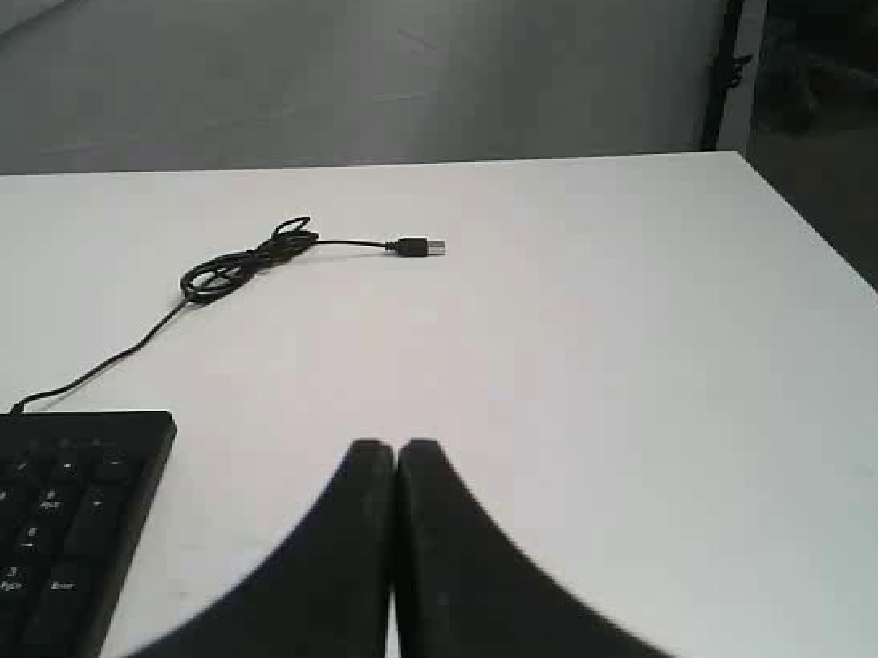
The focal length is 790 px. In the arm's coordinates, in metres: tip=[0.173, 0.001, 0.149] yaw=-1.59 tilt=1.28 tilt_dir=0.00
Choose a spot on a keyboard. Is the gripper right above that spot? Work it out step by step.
Keyboard: at (2, 541)
Going straight down, the gripper lands: below the image
Gap right in the image ≈ -0.145 m
Gap up in the image ≈ 0.108 m
Image right, in the arm's axes = (cos(yaw), sin(yaw)) = (cos(-1.59), sin(-1.59)) = (-0.019, -1.000)
Image up, in the arm's axes = (-sin(yaw), cos(yaw)) = (1.000, -0.019)
Move = gap right × image right + gap up × image up = -0.145 × (-0.019, -1.000) + 0.108 × (1.000, -0.019) = (0.111, 0.143) m
Target = tip + move = (0.173, 0.001) + (0.111, 0.143) = (0.284, 0.144) m
Distance to move = √(0.111² + 0.143²) = 0.181 m
Lined up (within 0.02 m)? 0.181 ≥ 0.02, so no
